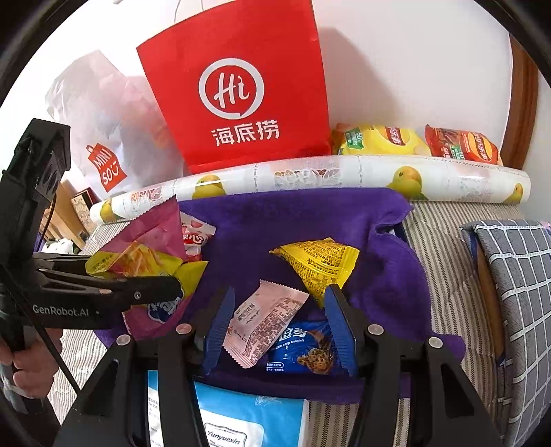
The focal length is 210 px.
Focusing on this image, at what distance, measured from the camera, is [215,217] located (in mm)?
266

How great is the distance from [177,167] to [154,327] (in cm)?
28.8

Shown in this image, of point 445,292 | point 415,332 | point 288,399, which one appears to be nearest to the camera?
point 288,399

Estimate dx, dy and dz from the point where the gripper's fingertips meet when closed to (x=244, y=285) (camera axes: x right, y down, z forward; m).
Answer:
(-0.037, 0.015, 0.081)

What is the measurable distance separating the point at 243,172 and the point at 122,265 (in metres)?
0.18

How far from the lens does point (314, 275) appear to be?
16.2 centimetres

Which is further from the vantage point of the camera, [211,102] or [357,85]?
[357,85]

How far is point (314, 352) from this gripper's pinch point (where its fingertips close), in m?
0.06

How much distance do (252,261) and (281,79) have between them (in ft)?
0.69

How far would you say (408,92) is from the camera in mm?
266

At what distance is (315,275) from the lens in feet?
0.53

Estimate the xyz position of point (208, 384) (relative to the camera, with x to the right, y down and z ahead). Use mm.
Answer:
(-47, 98, 108)

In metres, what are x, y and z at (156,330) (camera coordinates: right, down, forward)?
(-0.093, 0.072, 0.128)

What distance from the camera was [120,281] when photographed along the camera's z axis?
9.9 cm

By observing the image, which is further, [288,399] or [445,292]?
[445,292]

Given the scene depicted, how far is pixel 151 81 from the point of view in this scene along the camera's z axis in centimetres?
19.0

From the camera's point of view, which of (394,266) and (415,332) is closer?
(415,332)

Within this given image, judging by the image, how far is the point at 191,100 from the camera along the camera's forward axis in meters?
0.22

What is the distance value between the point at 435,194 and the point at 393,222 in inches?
4.05

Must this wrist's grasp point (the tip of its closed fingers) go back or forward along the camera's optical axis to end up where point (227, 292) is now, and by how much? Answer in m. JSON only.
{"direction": "back", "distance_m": 0.023}

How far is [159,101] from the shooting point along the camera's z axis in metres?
0.22

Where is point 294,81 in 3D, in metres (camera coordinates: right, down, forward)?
(0.017, -0.173, 0.195)

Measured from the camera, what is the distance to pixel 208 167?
1.008 ft

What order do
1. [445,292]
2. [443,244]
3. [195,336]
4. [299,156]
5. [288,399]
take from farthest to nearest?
[299,156]
[443,244]
[445,292]
[288,399]
[195,336]

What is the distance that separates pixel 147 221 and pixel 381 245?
21.2 centimetres

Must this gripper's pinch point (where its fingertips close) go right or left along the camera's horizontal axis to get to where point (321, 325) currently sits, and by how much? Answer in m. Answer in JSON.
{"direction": "right", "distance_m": 0.032}

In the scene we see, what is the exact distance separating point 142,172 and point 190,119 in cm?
12.8
